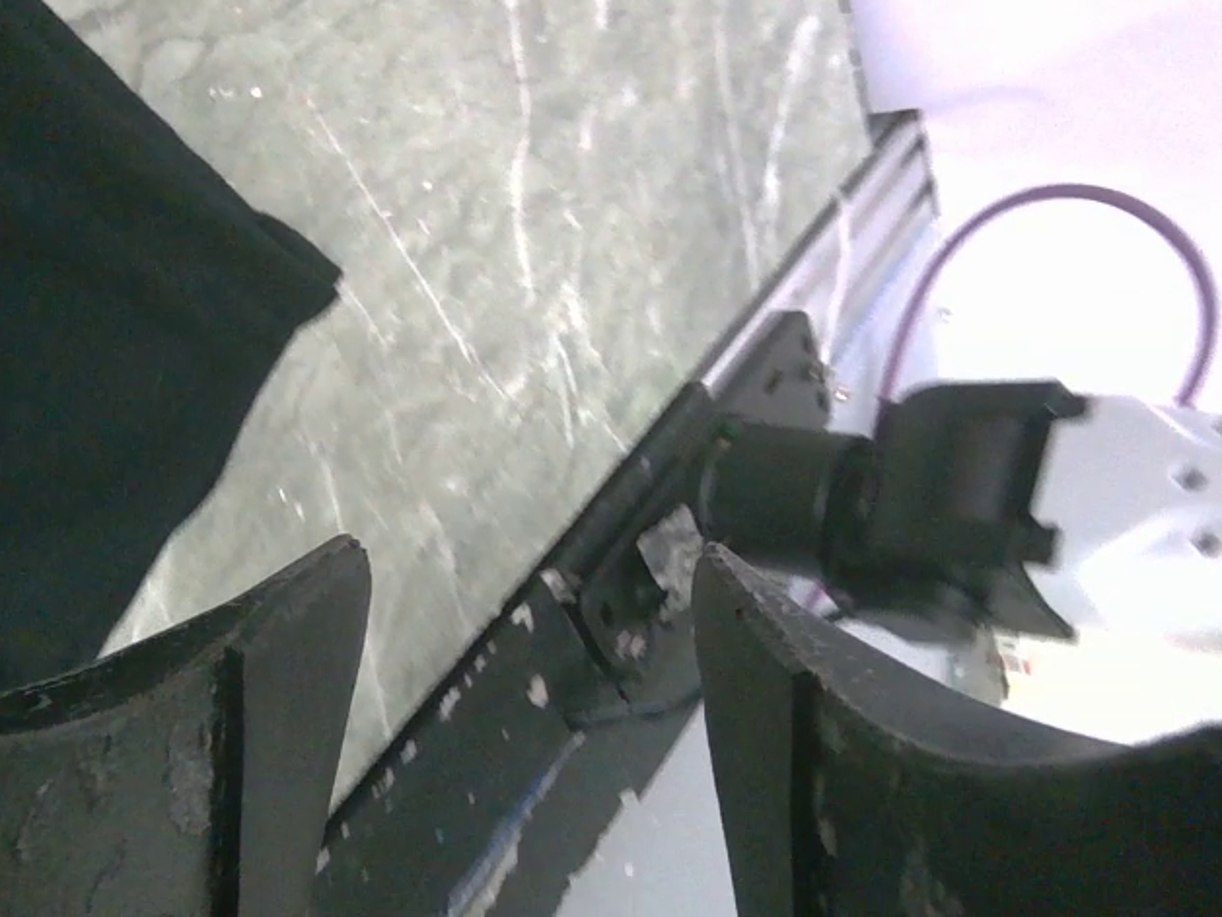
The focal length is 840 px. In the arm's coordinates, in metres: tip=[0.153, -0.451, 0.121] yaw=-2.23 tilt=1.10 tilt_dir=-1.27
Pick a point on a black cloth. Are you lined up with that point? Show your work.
Black cloth: pixel (28, 302)
Where the gripper would land if lowered straight down: (235, 500)
Error right in the picture ≈ -0.049 m
Error up in the picture ≈ 0.047 m
Picture right, in the arm's axes = (cos(yaw), sin(yaw)) = (cos(-2.23), sin(-2.23)) = (-0.612, -0.790)
Picture up, in the arm's axes = (-sin(yaw), cos(yaw)) = (0.790, -0.612)
Move = error right × picture right + error up × picture up = -0.049 × (-0.612, -0.790) + 0.047 × (0.790, -0.612) = (0.067, 0.010) m
Goal = tip + move = (0.153, -0.451) + (0.067, 0.010) = (0.220, -0.441) m
Distance to move = √(0.067² + 0.010²) = 0.068 m
Lined up (within 0.02 m)? 0.068 ≥ 0.02, so no
